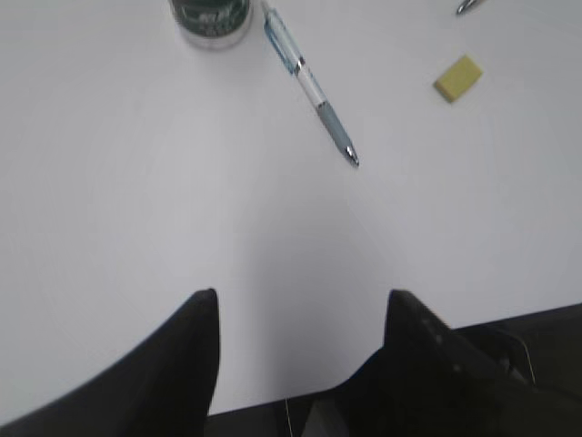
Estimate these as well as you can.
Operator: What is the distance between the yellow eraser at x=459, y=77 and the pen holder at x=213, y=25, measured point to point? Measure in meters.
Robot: 0.194 m
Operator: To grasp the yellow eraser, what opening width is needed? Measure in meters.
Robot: 0.022 m
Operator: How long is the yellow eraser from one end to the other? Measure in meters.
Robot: 0.034 m
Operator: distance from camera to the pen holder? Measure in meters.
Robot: 0.310 m
